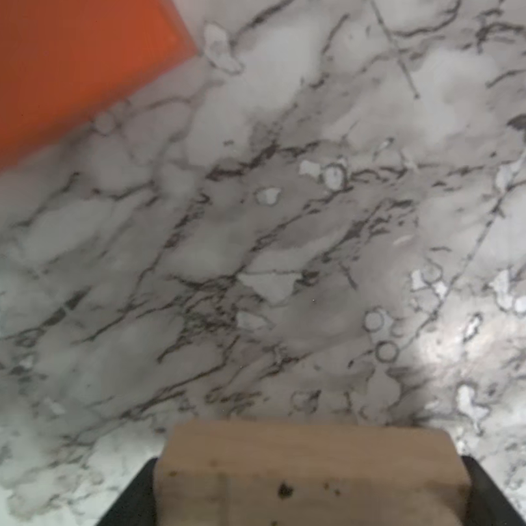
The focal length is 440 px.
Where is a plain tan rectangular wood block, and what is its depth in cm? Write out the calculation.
Pixel: (294, 510)
Endpoints: (156, 505), (462, 518)
Size in the image = sqrt((462 - 156)^2 + (518 - 505)^2) = 306 px
Actual size: about 5.8 cm
Distance = focal length * actual size / size in the image = 440 * 5.8 / 306 = 8.3 cm
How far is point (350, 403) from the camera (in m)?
0.105
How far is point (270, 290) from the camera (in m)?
0.097
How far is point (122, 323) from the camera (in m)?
0.098
